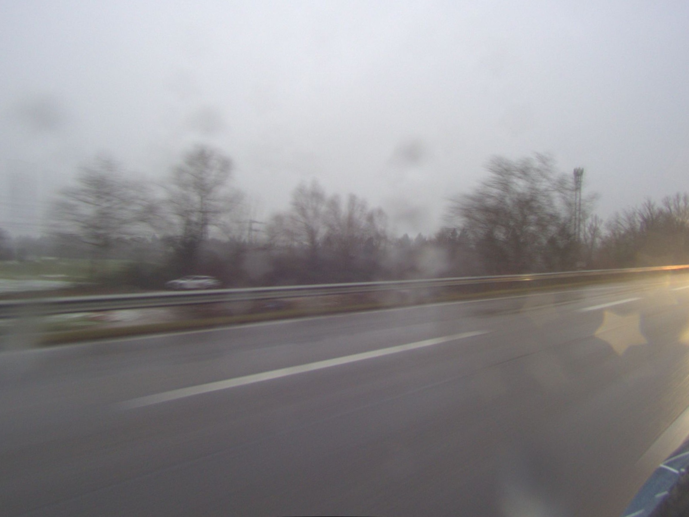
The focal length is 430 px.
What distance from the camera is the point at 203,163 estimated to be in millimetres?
49044

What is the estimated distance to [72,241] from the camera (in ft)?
120

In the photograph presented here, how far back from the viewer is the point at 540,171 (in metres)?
27.6

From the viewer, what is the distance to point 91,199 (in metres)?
39.8

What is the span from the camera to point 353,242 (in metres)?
73.9

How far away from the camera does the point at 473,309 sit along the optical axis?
1244cm

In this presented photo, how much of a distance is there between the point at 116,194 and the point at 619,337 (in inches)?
1569

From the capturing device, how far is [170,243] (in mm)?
50063

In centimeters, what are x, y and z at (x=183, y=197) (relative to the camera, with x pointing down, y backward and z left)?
(-692, -4991, 1912)

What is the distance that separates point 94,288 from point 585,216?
4200 centimetres

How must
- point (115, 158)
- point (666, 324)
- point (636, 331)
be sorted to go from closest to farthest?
1. point (636, 331)
2. point (666, 324)
3. point (115, 158)

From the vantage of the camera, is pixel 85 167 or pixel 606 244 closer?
pixel 85 167

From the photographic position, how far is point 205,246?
169 feet

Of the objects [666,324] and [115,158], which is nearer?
[666,324]

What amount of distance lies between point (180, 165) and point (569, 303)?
151 ft

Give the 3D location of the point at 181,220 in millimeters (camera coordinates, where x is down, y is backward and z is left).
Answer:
(-4686, -54271, 20953)

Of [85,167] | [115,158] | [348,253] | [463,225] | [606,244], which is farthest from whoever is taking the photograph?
[348,253]

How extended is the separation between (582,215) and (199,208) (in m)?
42.4

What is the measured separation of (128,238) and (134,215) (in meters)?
2.22

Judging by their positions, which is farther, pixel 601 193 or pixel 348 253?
pixel 348 253

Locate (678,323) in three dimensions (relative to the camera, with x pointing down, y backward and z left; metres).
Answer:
(1.39, -9.84, -7.45)

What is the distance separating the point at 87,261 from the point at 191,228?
39.3 ft

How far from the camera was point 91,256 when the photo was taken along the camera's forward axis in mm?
39442
